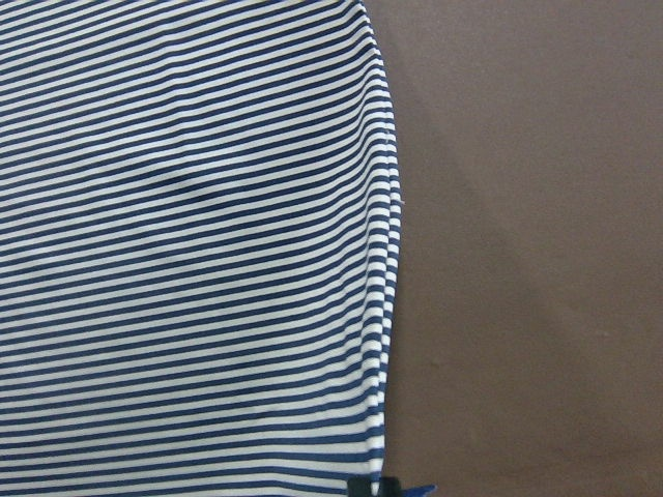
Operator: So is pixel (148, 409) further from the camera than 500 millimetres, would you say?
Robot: nope
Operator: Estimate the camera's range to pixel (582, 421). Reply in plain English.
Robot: The depth at pixel (582, 421) is 213 millimetres.
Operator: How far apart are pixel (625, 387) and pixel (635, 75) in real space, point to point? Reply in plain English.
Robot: The real-world distance between pixel (625, 387) and pixel (635, 75) is approximately 143 millimetres.
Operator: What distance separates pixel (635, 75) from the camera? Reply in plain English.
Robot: Pixel (635, 75) has a depth from the camera of 222 millimetres.
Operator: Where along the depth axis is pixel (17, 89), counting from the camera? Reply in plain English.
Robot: Pixel (17, 89) is at a depth of 277 millimetres.
